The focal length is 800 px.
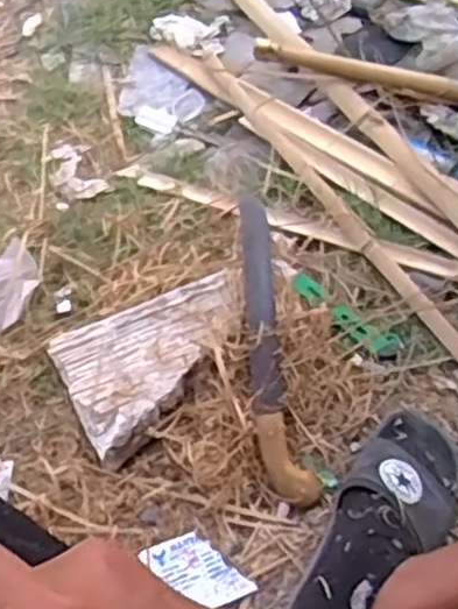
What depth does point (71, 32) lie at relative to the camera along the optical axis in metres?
1.140

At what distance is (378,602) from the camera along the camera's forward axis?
24.51 inches

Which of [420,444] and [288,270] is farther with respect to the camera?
[288,270]

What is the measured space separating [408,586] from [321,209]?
467mm

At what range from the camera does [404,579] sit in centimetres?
62.6

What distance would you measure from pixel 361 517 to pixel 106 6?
0.815 m

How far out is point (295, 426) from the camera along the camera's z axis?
2.743ft

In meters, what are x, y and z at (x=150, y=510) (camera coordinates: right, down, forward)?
(-0.078, 0.204, 0.811)

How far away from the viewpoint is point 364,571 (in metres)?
0.647

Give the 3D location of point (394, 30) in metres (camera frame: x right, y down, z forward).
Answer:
(0.236, -0.391, 1.112)

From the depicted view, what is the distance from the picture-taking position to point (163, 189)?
99.6 cm

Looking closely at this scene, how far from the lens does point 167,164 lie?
1.017 metres

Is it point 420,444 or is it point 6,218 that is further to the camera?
point 6,218

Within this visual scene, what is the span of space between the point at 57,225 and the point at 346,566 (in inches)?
20.63

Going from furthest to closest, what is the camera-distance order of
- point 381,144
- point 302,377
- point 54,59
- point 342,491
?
1. point 54,59
2. point 381,144
3. point 302,377
4. point 342,491

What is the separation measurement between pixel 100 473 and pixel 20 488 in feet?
0.272

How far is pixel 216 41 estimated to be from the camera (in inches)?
42.57

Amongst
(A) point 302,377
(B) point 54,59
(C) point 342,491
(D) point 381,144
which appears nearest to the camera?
(C) point 342,491

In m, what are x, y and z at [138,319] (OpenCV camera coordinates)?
(-0.097, 0.015, 0.854)

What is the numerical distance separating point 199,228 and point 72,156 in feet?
0.718

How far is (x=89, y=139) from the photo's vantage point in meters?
1.053

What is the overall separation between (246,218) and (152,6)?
0.454 m
